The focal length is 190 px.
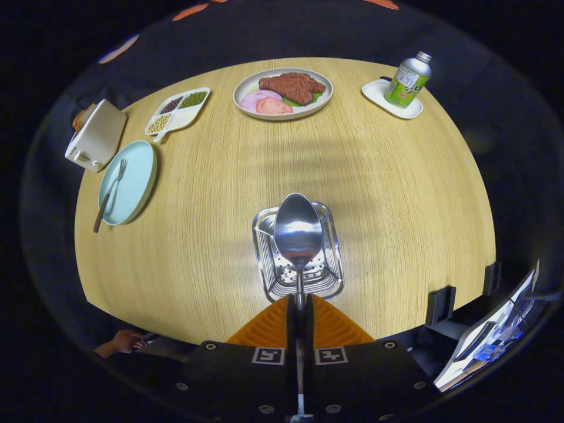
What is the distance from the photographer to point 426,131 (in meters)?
0.290

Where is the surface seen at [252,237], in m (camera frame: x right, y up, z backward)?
(-0.044, -0.043, -0.282)

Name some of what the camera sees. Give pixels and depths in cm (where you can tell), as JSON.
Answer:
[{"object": "light wood-grain table", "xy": [390, 194], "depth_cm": 26.9}, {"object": "green-labelled bottle", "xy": [408, 80]}, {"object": "silver wire holder", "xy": [321, 275]}, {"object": "silver spoon", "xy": [298, 230]}, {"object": "pale blue plate", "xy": [128, 182]}]

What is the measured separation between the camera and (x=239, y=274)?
27.2 cm

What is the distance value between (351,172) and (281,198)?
120mm

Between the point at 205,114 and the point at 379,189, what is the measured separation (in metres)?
0.391

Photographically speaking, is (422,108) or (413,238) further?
(422,108)

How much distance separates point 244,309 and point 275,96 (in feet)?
1.448

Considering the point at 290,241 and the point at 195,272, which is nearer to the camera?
the point at 290,241

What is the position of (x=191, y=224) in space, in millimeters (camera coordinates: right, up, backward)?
(-153, -24, -298)

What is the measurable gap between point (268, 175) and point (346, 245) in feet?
0.564

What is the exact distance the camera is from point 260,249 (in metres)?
0.256

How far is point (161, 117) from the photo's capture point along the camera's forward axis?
35.2 centimetres

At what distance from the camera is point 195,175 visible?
316 millimetres

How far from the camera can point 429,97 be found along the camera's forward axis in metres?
0.317

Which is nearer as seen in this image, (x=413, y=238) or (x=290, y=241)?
(x=290, y=241)

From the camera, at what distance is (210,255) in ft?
0.927

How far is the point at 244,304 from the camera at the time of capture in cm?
26.2
